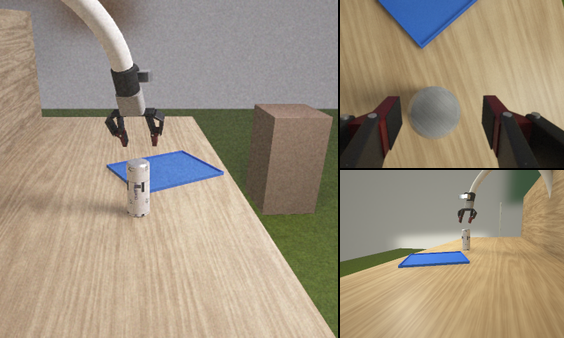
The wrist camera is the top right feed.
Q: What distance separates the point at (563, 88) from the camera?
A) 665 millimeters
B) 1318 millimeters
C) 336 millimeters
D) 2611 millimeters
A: C)
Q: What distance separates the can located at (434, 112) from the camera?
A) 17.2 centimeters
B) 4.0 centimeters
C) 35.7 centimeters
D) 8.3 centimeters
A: A)
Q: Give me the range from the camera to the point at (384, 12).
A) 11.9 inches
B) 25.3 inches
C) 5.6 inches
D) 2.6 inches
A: A)
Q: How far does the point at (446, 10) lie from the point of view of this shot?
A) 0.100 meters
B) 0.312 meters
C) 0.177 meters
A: B)
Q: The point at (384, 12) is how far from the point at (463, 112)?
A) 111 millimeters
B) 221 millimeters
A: B)
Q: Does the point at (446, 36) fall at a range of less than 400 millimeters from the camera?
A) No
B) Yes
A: B)
